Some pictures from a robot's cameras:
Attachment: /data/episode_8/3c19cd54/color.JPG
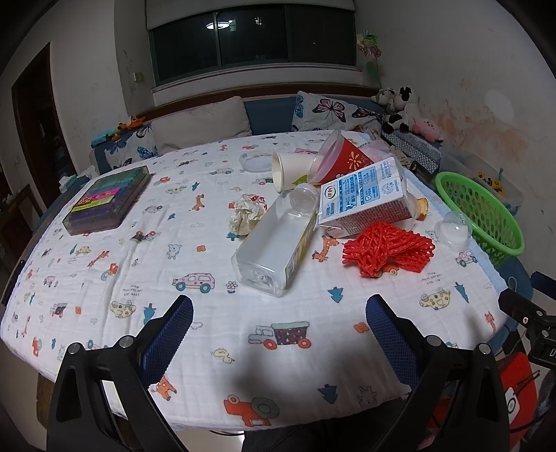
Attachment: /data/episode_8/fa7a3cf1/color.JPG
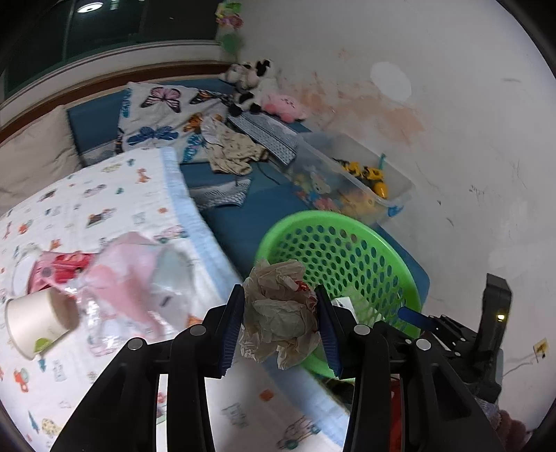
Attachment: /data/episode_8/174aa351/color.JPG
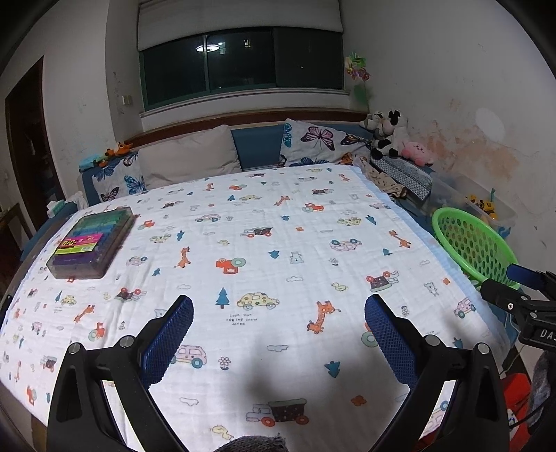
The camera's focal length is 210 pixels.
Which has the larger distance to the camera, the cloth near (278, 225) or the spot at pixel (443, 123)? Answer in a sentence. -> In terms of distance to the camera, between the cloth near (278, 225) and the spot at pixel (443, 123) the larger belongs to the spot at pixel (443, 123).
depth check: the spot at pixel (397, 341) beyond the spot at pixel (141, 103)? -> Nope.
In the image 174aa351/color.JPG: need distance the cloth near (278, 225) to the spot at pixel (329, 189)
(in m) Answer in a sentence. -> The cloth near (278, 225) and the spot at pixel (329, 189) sit about 0.199 m from each other.
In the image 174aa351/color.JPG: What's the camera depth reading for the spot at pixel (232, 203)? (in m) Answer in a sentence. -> Looking through the camera, the spot at pixel (232, 203) is about 0.472 m away.
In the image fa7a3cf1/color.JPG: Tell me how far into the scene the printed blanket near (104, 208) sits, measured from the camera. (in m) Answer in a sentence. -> The photo places the printed blanket near (104, 208) at a depth of 0.267 m.
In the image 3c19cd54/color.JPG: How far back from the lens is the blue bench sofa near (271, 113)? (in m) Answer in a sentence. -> The distance between the camera and the blue bench sofa near (271, 113) comes out to 1.196 m.
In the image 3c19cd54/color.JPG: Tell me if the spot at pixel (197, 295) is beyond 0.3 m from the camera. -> Nope.
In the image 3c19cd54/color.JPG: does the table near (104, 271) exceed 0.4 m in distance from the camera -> Nope.
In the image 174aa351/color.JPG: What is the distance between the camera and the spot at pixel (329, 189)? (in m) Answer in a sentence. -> Relative to the camera, the spot at pixel (329, 189) sits at a depth of 0.508 m.
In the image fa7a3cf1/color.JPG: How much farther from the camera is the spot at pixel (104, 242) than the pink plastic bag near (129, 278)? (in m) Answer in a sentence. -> Depth-wise, the spot at pixel (104, 242) exceeds the pink plastic bag near (129, 278) by 0.066 m.
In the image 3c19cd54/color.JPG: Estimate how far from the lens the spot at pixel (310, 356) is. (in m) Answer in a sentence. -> From the lens, the spot at pixel (310, 356) is about 0.166 m away.
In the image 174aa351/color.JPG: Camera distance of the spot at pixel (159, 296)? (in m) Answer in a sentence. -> Relative to the camera, the spot at pixel (159, 296) sits at a depth of 0.266 m.
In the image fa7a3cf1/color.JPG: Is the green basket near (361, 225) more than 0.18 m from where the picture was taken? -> Yep.
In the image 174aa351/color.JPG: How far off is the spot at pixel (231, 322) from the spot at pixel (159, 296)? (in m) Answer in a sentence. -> The direct distance between the spot at pixel (159, 296) and the spot at pixel (231, 322) works out to 0.120 m.
